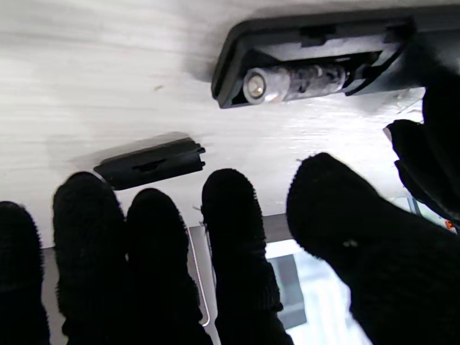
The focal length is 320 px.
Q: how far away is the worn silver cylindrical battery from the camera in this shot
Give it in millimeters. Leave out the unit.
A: 99
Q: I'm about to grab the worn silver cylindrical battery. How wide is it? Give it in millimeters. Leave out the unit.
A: 10
